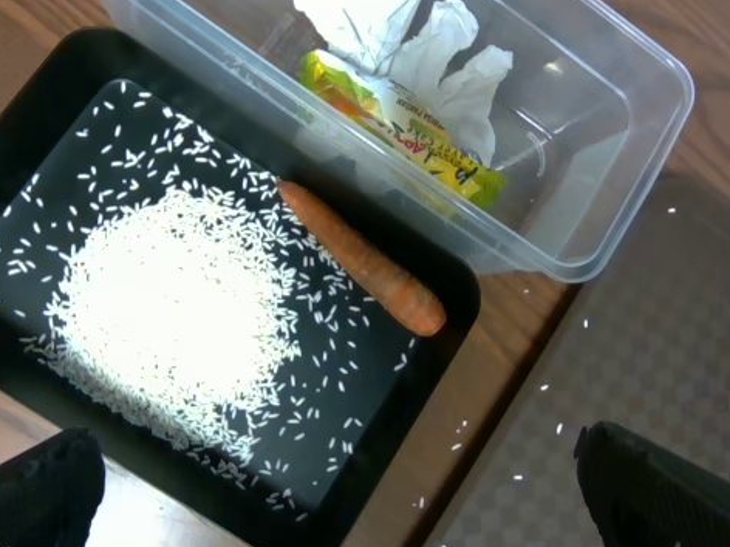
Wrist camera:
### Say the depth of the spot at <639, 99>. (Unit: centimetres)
27.9 cm.

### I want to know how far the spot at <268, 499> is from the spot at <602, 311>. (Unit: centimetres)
24.7 cm.

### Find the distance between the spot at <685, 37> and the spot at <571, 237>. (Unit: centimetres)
23.4 cm.

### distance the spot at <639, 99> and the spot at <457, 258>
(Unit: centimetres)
13.0 cm.

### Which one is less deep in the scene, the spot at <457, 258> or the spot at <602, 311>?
The spot at <457, 258>.

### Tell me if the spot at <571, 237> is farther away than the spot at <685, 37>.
No.

